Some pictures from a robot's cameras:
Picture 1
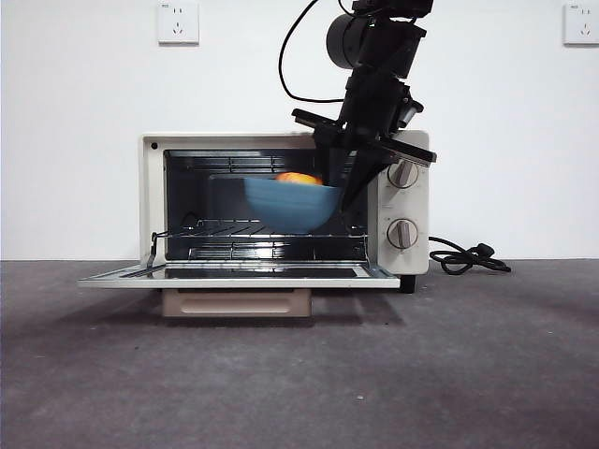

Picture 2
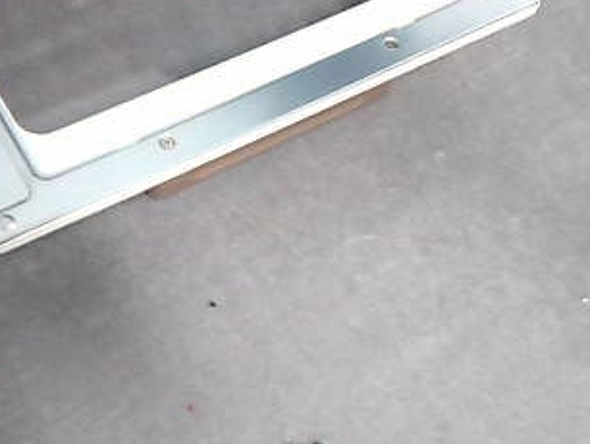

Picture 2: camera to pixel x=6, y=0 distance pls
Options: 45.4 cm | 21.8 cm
45.4 cm
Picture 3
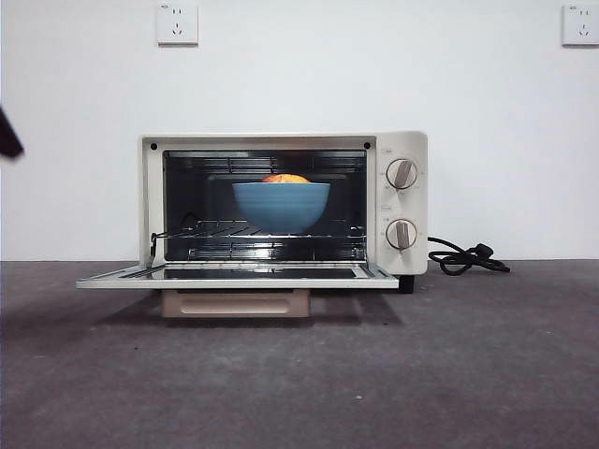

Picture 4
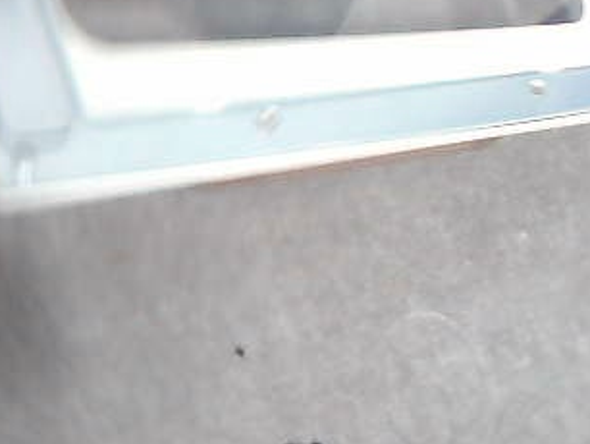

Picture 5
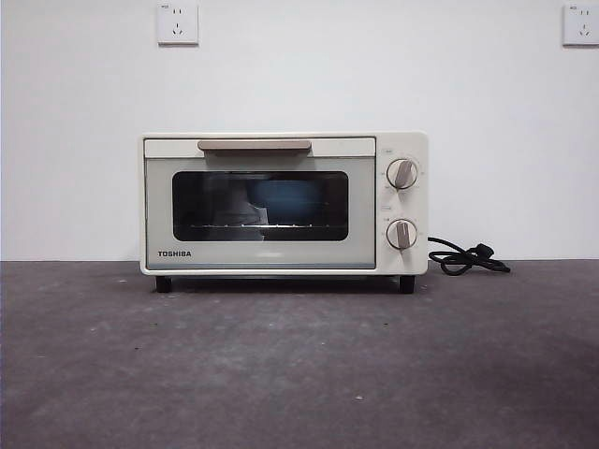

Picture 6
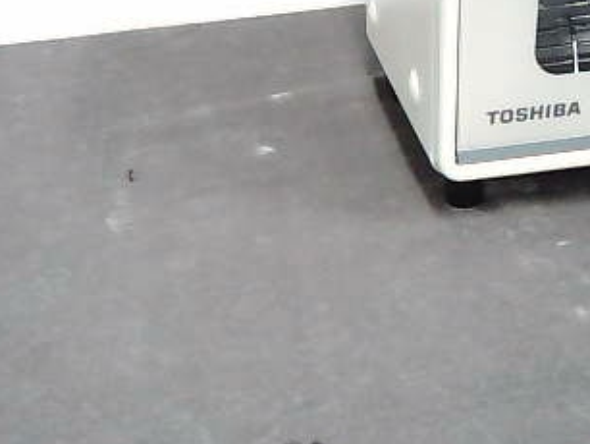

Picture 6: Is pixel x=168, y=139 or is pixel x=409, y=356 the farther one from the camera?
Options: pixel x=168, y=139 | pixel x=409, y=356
pixel x=168, y=139
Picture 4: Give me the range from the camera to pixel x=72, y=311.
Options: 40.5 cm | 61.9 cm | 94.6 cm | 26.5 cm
26.5 cm
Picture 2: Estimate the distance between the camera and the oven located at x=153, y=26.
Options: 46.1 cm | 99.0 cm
46.1 cm
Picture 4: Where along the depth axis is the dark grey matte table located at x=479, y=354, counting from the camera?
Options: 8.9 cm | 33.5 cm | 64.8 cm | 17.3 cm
33.5 cm
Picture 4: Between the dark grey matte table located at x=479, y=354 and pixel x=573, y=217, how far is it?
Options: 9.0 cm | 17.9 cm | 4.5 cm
9.0 cm
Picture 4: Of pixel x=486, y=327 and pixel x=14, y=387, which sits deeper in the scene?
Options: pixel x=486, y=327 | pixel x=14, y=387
pixel x=486, y=327
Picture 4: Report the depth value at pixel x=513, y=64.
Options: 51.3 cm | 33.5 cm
33.5 cm
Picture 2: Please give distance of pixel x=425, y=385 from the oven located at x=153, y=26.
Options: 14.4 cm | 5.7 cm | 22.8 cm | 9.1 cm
22.8 cm
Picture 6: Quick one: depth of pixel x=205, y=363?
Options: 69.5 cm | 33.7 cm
33.7 cm
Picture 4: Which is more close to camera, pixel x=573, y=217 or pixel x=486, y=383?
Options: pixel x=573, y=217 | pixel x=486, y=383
pixel x=486, y=383
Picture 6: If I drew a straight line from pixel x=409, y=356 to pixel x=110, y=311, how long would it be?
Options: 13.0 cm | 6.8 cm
13.0 cm
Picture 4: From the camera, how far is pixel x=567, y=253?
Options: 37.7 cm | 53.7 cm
37.7 cm
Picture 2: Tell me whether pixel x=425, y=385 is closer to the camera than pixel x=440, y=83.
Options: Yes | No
Yes
